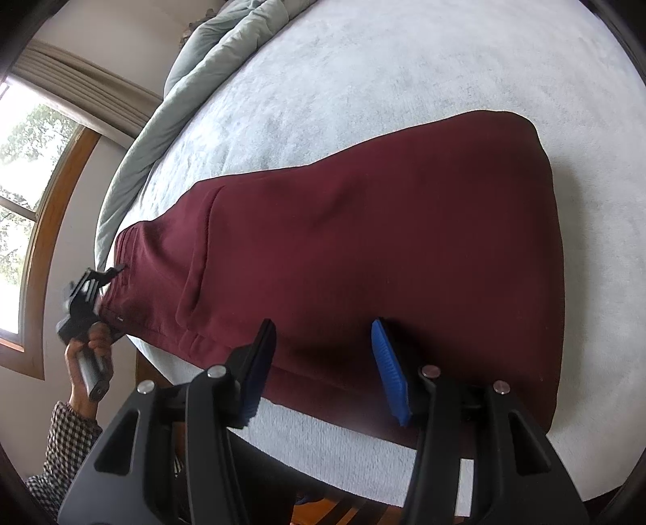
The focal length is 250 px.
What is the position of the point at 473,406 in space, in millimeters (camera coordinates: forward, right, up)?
(61, 50, -46)

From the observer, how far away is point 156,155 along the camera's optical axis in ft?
2.097

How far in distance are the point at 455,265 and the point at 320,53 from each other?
47.8 centimetres

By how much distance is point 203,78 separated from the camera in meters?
0.552

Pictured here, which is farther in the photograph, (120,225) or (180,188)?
(120,225)

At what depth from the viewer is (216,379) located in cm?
7.2

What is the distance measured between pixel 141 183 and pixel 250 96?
20.97 inches

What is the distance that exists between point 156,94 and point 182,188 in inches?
49.34

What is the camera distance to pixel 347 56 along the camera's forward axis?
29.4 cm

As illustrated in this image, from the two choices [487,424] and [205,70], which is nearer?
[487,424]

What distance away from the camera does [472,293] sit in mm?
109

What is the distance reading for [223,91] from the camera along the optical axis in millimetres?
549

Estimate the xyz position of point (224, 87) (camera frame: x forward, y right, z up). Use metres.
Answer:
(0.567, -0.300, 0.545)

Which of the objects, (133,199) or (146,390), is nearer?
(146,390)

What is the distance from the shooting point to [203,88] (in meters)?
0.579

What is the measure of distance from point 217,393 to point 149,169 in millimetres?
889

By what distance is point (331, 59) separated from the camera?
316mm

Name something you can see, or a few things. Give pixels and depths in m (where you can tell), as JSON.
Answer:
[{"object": "bed", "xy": [403, 81]}, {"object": "window", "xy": [24, 193]}, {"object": "bunched duvet", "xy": [194, 81], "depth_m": 0.542}, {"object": "red pants", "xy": [363, 249]}]
